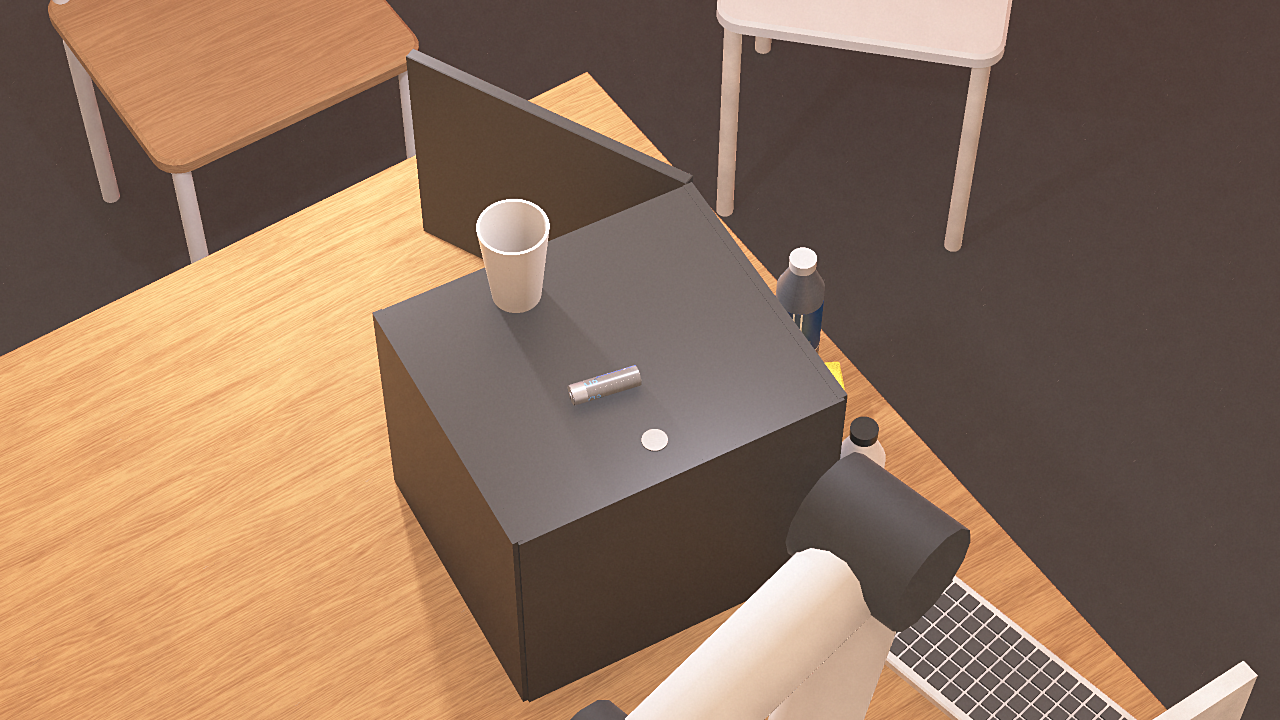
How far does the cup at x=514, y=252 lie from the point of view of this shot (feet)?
8.3 ft
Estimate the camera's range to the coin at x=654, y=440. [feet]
7.9 ft
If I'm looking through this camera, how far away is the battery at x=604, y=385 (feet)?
8.0 ft
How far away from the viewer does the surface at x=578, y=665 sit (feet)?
8.5 ft
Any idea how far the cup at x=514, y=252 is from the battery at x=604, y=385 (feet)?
0.6 ft
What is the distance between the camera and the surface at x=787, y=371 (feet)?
8.1 ft
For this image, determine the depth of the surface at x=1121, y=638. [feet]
12.0 ft
